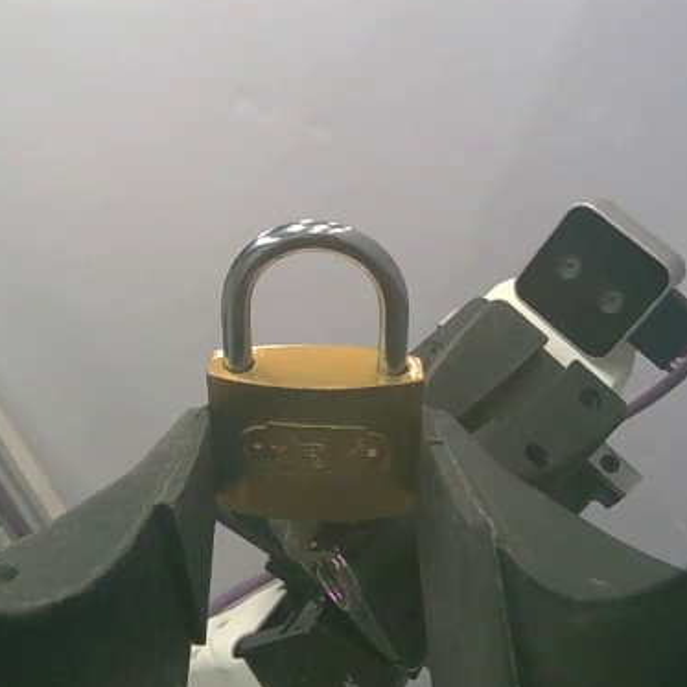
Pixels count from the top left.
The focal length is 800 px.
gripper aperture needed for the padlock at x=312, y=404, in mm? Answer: ~37 mm
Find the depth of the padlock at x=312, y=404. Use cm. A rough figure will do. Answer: ~13 cm
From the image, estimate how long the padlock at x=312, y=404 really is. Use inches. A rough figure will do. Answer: ~2 in
